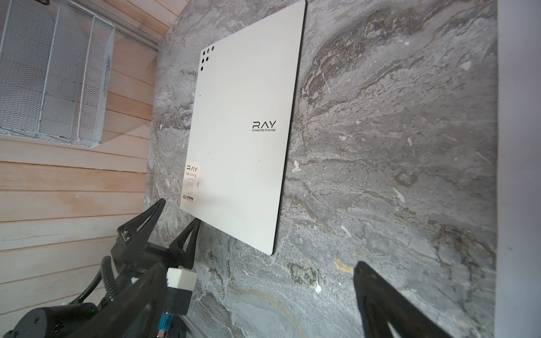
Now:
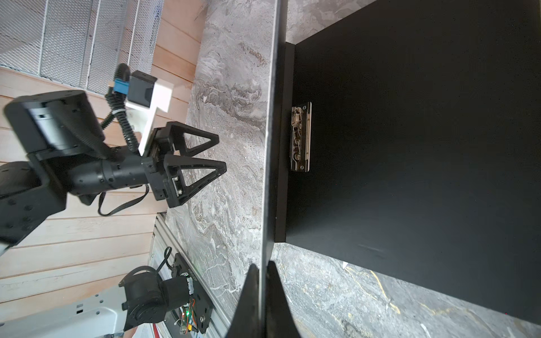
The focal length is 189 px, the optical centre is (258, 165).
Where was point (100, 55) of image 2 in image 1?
[55, 105]
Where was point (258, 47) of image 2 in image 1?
[193, 67]
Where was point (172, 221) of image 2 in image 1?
hidden
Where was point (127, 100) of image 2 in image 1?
moved
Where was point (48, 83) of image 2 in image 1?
[6, 140]
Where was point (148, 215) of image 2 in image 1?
hidden
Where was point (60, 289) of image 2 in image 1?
out of view
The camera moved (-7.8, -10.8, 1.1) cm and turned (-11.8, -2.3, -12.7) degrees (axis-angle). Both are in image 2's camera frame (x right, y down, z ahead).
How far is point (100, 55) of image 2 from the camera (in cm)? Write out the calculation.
In image 1: (55, 105)
Lens distortion: small, but non-square pixels can throw off triangulation
Depth: about 44.6 cm
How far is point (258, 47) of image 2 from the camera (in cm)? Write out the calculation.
In image 1: (193, 67)
Lens distortion: small, but non-square pixels can throw off triangulation
Depth: about 39.1 cm
